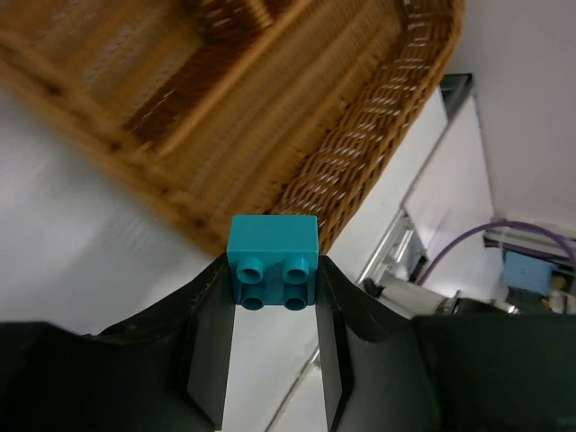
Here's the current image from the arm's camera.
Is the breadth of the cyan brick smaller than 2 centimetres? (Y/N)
N
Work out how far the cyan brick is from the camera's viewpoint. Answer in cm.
12.3 centimetres
